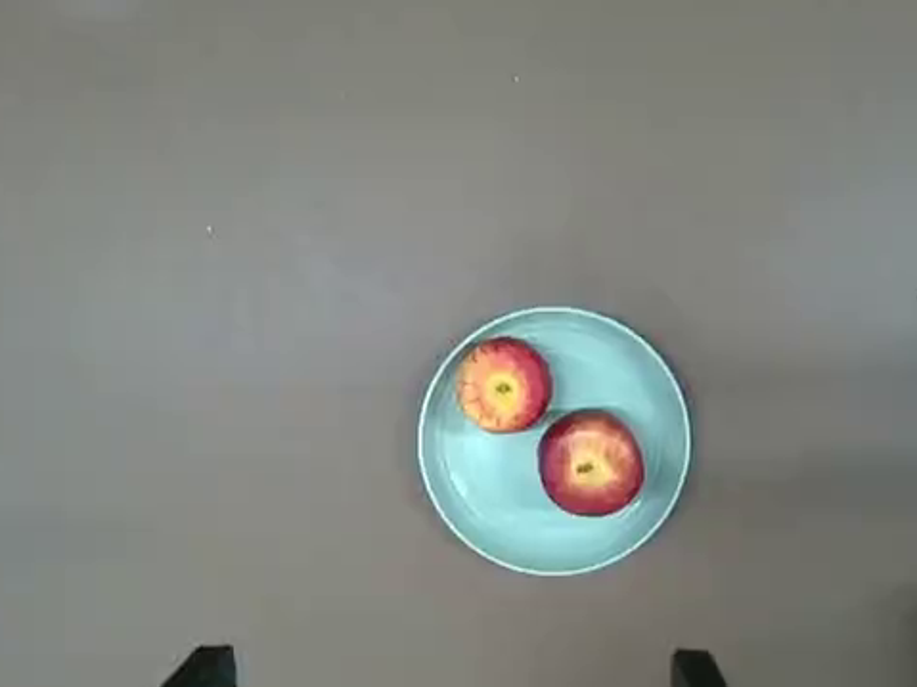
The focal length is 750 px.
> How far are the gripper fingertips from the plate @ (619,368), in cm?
around 41.8 centimeters
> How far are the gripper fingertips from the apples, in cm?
around 36.1 centimeters
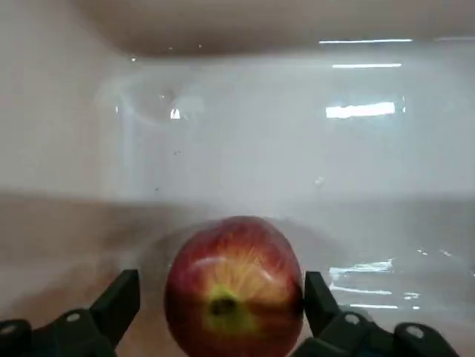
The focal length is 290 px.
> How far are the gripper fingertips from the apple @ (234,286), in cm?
around 2.6 centimeters
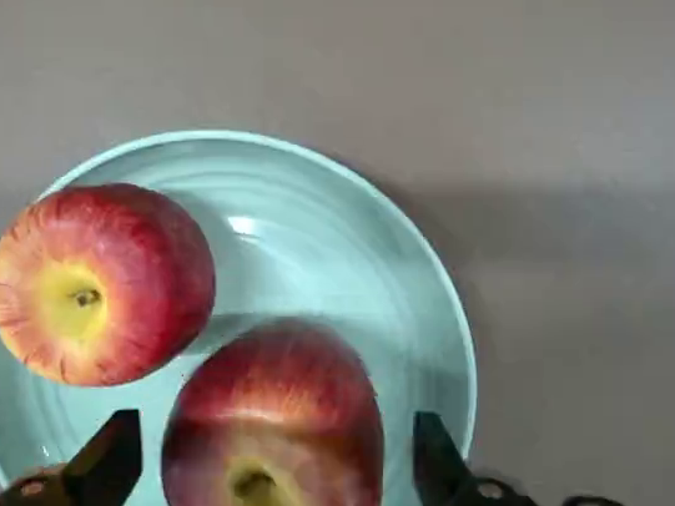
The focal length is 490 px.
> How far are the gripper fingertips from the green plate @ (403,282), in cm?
around 6.9 centimeters
